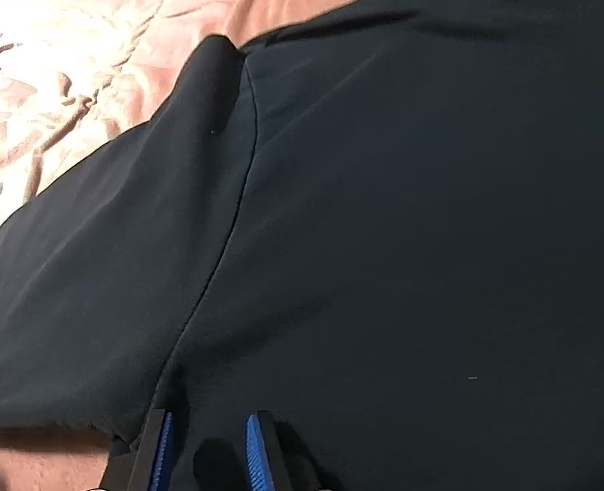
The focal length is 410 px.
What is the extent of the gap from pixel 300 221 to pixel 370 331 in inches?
1.95

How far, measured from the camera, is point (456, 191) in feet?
0.490

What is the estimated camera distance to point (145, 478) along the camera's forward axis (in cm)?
7.6

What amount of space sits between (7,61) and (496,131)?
79.5 centimetres

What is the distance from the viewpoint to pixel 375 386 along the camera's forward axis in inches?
5.24

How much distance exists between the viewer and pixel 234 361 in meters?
0.149

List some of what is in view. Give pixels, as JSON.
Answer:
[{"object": "shirt", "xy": [446, 242]}, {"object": "sleeve", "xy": [82, 283]}]

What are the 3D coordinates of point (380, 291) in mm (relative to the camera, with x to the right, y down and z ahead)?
(27, 15, 145)

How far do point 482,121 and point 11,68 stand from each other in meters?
0.757

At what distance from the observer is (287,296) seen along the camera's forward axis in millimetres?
151

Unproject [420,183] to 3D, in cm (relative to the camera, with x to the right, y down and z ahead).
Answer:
(4.5, -2.4, 15.5)

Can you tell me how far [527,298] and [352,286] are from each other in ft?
0.204

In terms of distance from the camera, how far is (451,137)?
159 millimetres

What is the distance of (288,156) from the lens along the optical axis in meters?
0.180

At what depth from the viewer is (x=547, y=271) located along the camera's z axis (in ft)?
0.416
